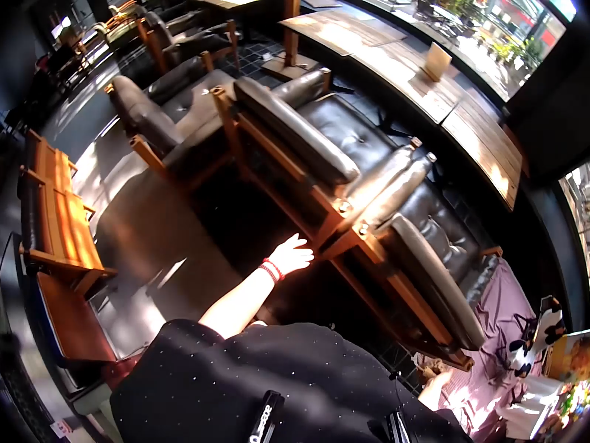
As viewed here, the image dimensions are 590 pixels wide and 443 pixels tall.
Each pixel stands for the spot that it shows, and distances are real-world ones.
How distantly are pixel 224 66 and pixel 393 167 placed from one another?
6.279 ft

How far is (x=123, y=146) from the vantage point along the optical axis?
1727 millimetres

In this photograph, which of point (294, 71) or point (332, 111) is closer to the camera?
point (332, 111)

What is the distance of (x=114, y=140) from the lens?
163.8 cm

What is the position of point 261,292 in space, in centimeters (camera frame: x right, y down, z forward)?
(-7.3, 15.5, 47.4)

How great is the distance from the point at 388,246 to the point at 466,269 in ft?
2.589

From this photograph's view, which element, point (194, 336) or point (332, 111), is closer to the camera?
point (194, 336)

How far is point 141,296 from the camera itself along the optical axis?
123.5cm

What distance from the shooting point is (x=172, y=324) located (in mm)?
299

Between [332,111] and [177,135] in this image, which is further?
[332,111]

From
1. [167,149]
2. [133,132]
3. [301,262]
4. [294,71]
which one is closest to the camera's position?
[301,262]

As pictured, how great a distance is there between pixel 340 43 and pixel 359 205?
1.060 metres

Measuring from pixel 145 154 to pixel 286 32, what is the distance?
5.056ft

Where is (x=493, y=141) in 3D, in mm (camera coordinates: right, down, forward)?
(1210, -483, 918)

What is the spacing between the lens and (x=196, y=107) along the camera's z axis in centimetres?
114.0

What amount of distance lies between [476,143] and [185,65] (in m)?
1.769

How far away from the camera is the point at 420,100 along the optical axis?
95.9cm

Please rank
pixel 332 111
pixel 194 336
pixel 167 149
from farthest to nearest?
pixel 332 111 → pixel 167 149 → pixel 194 336

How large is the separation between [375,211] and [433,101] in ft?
2.608

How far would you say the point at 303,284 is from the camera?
1268 mm

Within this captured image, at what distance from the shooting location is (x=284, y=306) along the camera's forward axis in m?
1.400

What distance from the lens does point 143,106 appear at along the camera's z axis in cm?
66.4

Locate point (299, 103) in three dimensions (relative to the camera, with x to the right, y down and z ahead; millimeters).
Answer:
(23, -641, 1116)
